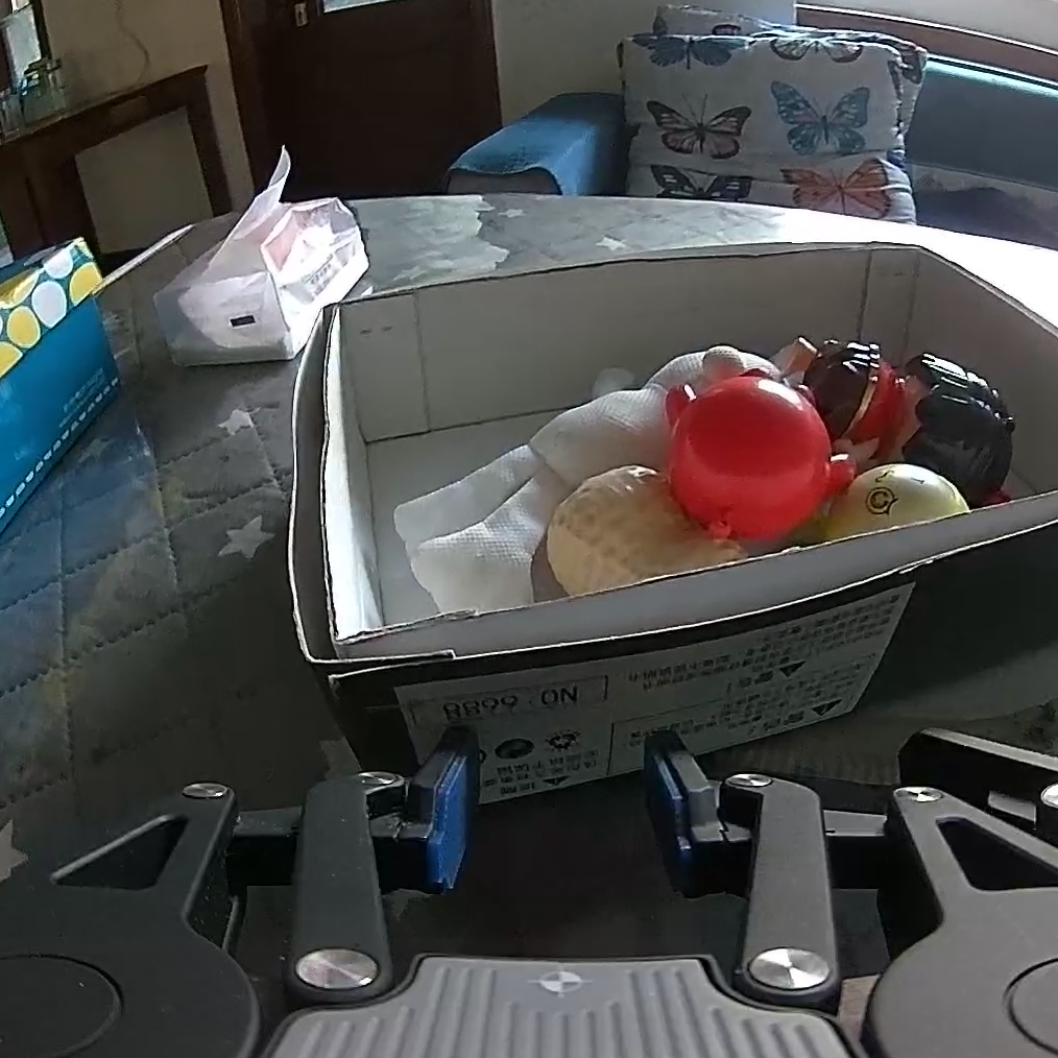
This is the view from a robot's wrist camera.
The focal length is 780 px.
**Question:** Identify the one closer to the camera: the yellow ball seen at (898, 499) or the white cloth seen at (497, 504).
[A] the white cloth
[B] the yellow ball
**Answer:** B

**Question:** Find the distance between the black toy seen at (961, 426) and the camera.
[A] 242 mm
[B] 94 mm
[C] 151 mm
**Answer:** A

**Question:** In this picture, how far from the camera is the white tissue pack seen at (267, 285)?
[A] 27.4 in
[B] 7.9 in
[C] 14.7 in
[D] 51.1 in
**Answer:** C

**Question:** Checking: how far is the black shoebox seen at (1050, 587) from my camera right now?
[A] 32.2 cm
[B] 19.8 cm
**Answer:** B

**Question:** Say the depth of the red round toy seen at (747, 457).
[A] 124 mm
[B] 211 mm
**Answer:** B

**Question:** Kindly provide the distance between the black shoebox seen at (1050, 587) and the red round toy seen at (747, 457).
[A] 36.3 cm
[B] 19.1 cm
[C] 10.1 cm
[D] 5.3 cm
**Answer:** C

